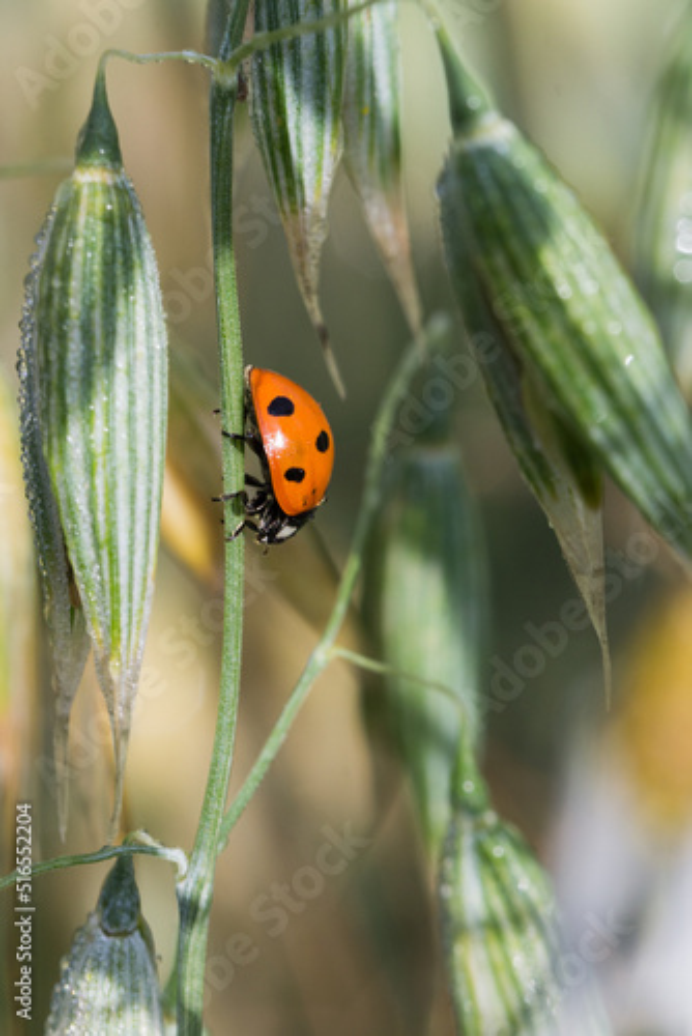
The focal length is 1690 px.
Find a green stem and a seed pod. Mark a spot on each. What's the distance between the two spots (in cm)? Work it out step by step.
Green stem: at (349, 570), depth ≈ 7.1 cm
Seed pod: at (96, 417), depth ≈ 5.7 cm
Offset across the image ≈ 1.0 cm
Depth offset = 7.1 − 5.7 = 1.4 cm
Distance = √(offset across the image² + depth offset²) = √(1.0² + 1.4²) = 1.7 cm
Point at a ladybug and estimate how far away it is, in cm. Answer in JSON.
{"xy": [282, 456], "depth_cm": 6.6}
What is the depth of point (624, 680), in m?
0.088
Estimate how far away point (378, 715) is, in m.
0.082
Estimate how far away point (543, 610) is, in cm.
8.8
